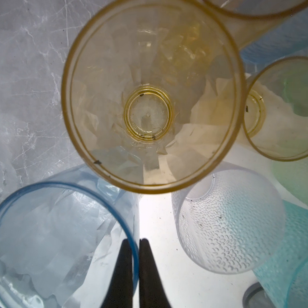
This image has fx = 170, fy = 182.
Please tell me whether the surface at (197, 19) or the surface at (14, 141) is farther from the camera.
That would be the surface at (14, 141).
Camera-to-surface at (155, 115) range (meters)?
Its depth is about 0.213 m.
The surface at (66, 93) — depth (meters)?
Looks like 0.077 m.
